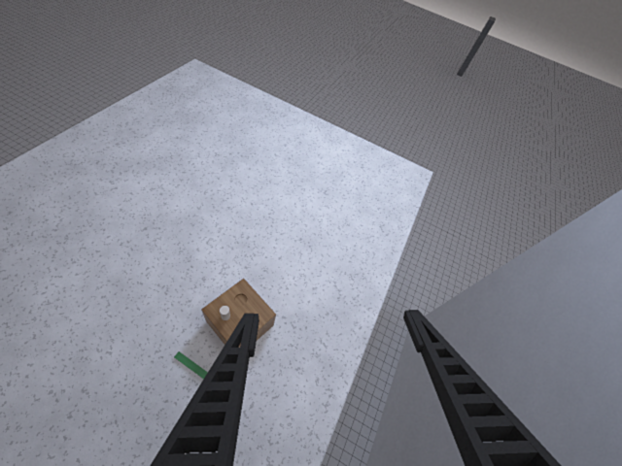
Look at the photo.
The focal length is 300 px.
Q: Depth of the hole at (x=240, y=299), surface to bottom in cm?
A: 0.4
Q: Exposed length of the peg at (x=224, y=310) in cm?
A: 2.6
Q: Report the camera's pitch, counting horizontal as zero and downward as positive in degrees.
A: 55
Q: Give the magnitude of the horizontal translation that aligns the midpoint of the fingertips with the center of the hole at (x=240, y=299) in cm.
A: 12.4
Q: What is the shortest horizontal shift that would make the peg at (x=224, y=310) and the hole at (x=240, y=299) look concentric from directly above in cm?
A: 3.0
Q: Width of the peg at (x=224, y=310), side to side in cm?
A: 1.2
